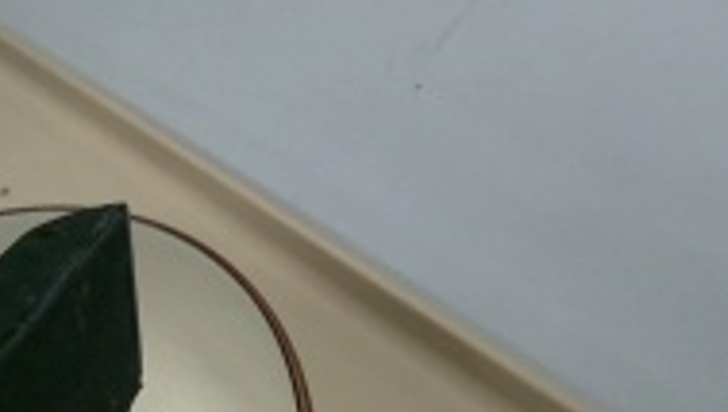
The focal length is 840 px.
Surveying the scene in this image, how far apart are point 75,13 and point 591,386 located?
0.238 m

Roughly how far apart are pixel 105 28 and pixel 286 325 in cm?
15.6

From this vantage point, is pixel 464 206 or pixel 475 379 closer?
pixel 475 379

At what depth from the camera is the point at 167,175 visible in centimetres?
25.8

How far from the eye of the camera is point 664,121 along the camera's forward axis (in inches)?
10.04

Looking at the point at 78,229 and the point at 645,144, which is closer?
the point at 78,229

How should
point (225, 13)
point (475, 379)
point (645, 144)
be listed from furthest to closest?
point (225, 13) > point (645, 144) > point (475, 379)

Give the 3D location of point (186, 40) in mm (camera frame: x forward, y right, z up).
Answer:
(305, -64, 60)

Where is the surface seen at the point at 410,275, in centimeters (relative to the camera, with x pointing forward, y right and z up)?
(22.8, 1.3, -1.9)

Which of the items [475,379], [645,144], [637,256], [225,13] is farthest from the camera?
[225,13]

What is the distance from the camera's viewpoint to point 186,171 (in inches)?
9.97

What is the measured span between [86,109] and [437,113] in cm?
11.6

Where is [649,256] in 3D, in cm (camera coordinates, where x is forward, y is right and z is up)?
(22.4, 7.7, -1.3)

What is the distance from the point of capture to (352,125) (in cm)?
26.8

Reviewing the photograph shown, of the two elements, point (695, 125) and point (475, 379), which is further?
point (695, 125)

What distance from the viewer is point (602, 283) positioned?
0.220 metres

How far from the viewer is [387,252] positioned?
0.234m

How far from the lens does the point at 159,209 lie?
0.252 meters

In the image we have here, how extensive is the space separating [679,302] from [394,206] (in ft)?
0.269

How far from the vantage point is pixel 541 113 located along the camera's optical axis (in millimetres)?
263

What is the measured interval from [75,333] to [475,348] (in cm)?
13.4

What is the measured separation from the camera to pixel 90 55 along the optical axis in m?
0.306

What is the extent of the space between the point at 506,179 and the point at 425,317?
0.059 metres
